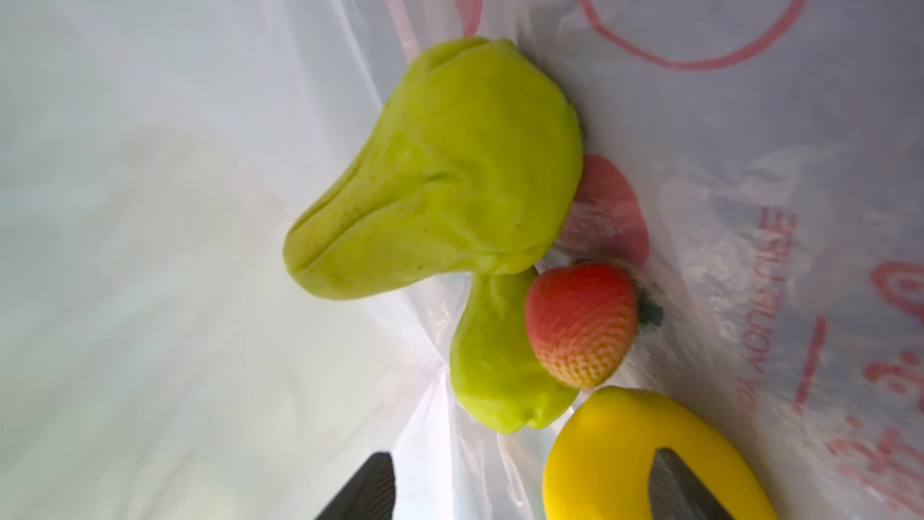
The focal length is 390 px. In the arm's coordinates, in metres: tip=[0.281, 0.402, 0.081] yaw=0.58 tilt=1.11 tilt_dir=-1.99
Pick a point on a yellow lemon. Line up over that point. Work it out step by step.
Yellow lemon: at (602, 503)
Where the gripper would land: (694, 340)
Offset right in the picture ≈ 0.018 m (as if seen from straight overhead; perspective puts the point's pixel left of the landing spot)
Offset up in the picture ≈ -0.015 m
Picture right, in the arm's axes = (cos(yaw), sin(yaw)) = (cos(0.58), sin(0.58)) = (0.836, 0.548)
Picture up, in the arm's axes = (-sin(yaw), cos(yaw)) = (-0.548, 0.836)
Move = offset right × picture right + offset up × picture up = 0.018 × (0.836, 0.548) + (-0.015) × (-0.548, 0.836) = (0.023, -0.003) m
Goal = tip + move = (0.281, 0.402) + (0.023, -0.003) = (0.304, 0.399) m
Length of the move = √(0.023² + (-0.003)²) = 0.023 m
Lined up to begin with (within 0.02 m)? 0.023 ≥ 0.02, so no
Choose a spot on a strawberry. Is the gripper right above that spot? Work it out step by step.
Strawberry: at (581, 324)
Where the gripper would land: (694, 340)
Offset right in the picture ≈ -0.022 m
Offset up in the picture ≈ -0.004 m
Picture right, in the arm's axes = (cos(yaw), sin(yaw)) = (cos(0.58), sin(0.58)) = (0.836, 0.548)
Picture up, in the arm's axes = (-sin(yaw), cos(yaw)) = (-0.548, 0.836)
Move = offset right × picture right + offset up × picture up = -0.022 × (0.836, 0.548) + (-0.004) × (-0.548, 0.836) = (-0.016, -0.015) m
Goal = tip + move = (0.281, 0.402) + (-0.016, -0.015) = (0.265, 0.387) m
Length of the move = √((-0.016)² + (-0.015)²) = 0.022 m
Lined up (within 0.02 m)? 0.022 ≥ 0.02, so no
